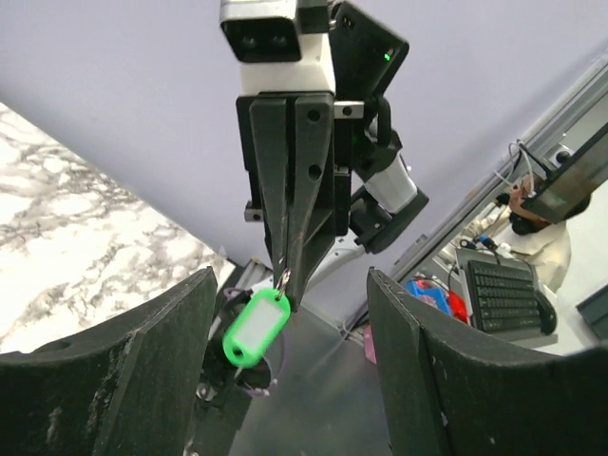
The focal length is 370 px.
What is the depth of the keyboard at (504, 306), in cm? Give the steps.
Physical size ~ 13.2 cm
Edge pixels: (500, 265), (507, 331)
Apparent size = sqrt((507 - 500)**2 + (331 - 265)**2) = 66 px
Depth = focal length * physical size / apparent size = 370 * 13.2 / 66 = 74.0 cm
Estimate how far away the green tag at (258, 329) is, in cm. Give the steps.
Physical size ~ 2.1 cm
Edge pixels: (238, 314), (273, 340)
Apparent size = sqrt((273 - 238)**2 + (340 - 314)**2) = 44 px
Depth = focal length * physical size / apparent size = 370 * 2.1 / 44 = 17.7 cm
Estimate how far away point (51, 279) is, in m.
0.586
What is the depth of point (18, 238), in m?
0.603
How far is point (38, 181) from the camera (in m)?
0.714
